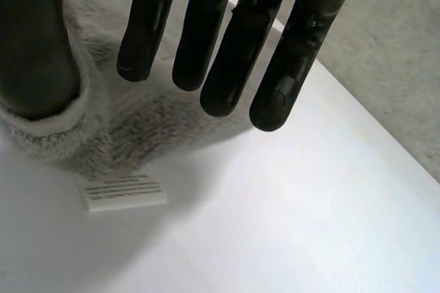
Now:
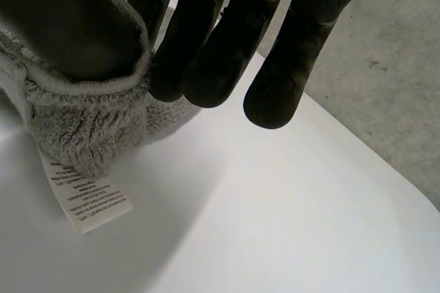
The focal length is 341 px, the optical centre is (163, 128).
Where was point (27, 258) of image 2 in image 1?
[101, 266]
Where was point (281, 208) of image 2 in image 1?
[338, 234]
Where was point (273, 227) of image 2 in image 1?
[330, 253]
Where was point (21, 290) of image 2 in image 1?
out of view
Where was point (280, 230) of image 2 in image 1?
[337, 258]
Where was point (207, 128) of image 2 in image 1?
[267, 140]
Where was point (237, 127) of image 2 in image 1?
[296, 140]
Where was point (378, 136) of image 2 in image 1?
[439, 161]
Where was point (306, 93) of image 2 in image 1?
[363, 106]
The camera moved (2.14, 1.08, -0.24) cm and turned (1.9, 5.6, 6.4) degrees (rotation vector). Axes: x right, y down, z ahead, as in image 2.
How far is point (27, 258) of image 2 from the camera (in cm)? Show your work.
In image 1: (101, 266)
Lens distortion: small
Without the rotation = (101, 266) rotated by (-1.9, -5.6, -6.4) degrees = (82, 291)
Shift in x = 82 − 27 = 55 px
Pixels from centre = 82 − 163 = -81 px
Depth = (focal length × move right − pixels from centre × move ahead) / shift = (341 × 2.14 − (-81) × (-0.24)) / 55 = (729.74 − 19.44) / 55 = 710.3 / 55 = 12.9 cm
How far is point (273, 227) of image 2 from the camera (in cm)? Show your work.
In image 1: (330, 253)
Lens distortion: small
Without the rotation = (330, 253) rotated by (-1.9, -5.6, -6.4) degrees = (305, 243)
Shift in x = 305 − 273 = 32 px
Pixels from centre = 305 − 163 = 142 px
Depth = (focal length × move right − pixels from centre × move ahead) / shift = (341 × 2.14 − 142 × (-0.24)) / 32 = (729.74 − (-34.08)) / 32 = 763.82 / 32 = 23.9 cm
